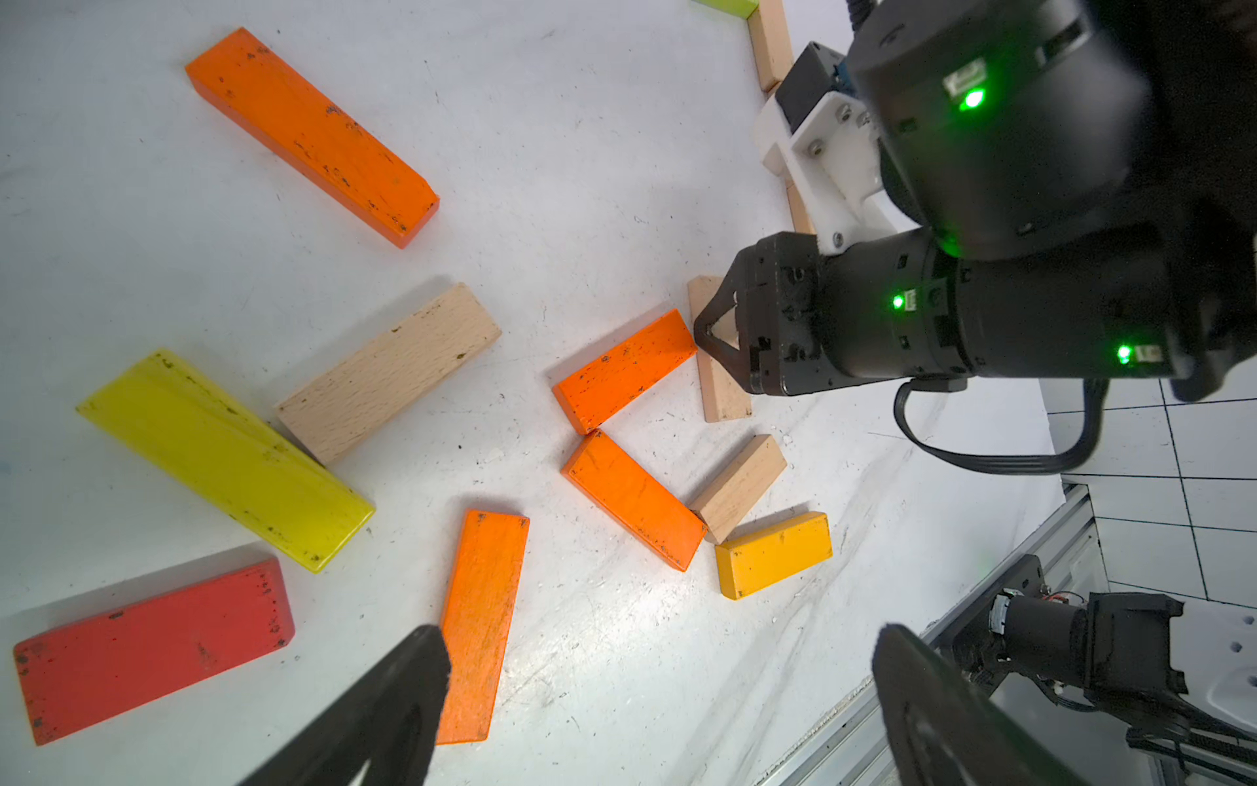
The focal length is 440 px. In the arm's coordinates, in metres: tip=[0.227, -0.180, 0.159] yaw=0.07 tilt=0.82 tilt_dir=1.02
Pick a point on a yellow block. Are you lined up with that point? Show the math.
Yellow block: pixel (177, 418)
Where the gripper would land if lowered vertically: (498, 554)
Offset right in the picture ≈ -0.114 m
Offset up in the picture ≈ 0.053 m
Picture right, in the arm's axes = (cos(yaw), sin(yaw)) = (cos(0.07), sin(0.07)) = (0.998, 0.070)
Picture up, in the arm's axes = (-sin(yaw), cos(yaw)) = (-0.070, 0.998)
Move = offset right × picture right + offset up × picture up = -0.114 × (0.998, 0.070) + 0.053 × (-0.070, 0.998) = (-0.117, 0.045) m
Target = tip + move = (0.227, -0.180) + (-0.117, 0.045) = (0.110, -0.135) m
Distance to move = √((-0.117)² + 0.045²) = 0.125 m
Lined up (within 0.02 m)? 0.125 ≥ 0.02, so no
